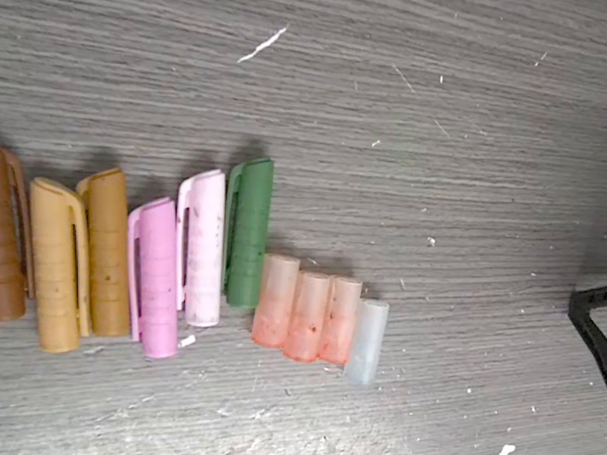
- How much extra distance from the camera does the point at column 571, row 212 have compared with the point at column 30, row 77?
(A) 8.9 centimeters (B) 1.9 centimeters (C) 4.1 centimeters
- (A) 8.9 centimeters
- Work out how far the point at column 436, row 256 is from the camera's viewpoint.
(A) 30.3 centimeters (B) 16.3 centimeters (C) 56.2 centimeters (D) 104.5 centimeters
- (A) 30.3 centimeters
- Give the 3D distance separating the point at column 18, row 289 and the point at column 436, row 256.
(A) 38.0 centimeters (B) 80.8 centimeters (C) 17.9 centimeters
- (C) 17.9 centimeters
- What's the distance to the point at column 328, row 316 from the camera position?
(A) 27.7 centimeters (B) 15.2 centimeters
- (A) 27.7 centimeters
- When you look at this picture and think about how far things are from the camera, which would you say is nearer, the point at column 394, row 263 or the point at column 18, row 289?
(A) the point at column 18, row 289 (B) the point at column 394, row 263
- (A) the point at column 18, row 289
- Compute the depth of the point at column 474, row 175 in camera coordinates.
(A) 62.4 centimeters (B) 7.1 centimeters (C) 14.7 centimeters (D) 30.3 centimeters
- (D) 30.3 centimeters
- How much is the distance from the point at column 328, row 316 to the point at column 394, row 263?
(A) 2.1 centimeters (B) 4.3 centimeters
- (B) 4.3 centimeters
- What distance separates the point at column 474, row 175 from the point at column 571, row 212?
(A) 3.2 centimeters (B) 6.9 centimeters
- (B) 6.9 centimeters
